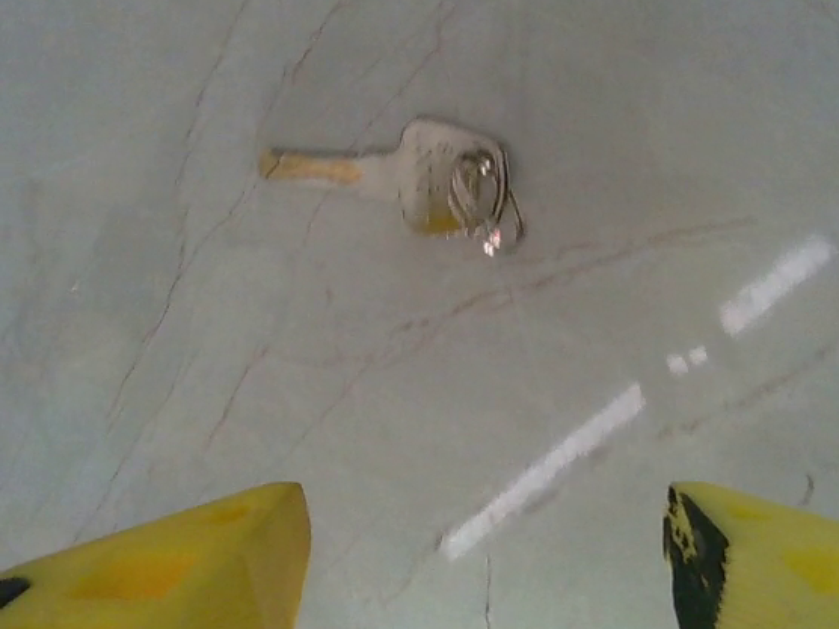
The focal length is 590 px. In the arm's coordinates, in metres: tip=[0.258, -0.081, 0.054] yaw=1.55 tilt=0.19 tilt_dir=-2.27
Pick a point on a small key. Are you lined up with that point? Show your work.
Small key: pixel (447, 171)
Going straight down, the gripper lands at: (513, 378)
Error right in the image ≈ -0.013 m
Error up in the image ≈ 0.048 m
Image right, in the arm's axes = (cos(yaw), sin(yaw)) = (cos(1.55), sin(1.55)) = (0.021, 1.000)
Image up, in the arm's axes = (-sin(yaw), cos(yaw)) = (-1.000, 0.021)
Move = error right × image right + error up × image up = -0.013 × (0.021, 1.000) + 0.048 × (-1.000, 0.021) = (-0.048, -0.012) m
Target = tip + move = (0.258, -0.081) + (-0.048, -0.012) = (0.210, -0.093) m
Distance to move = √((-0.048)² + (-0.012)²) = 0.049 m
Lined up (within 0.02 m)? 0.049 ≥ 0.02, so no
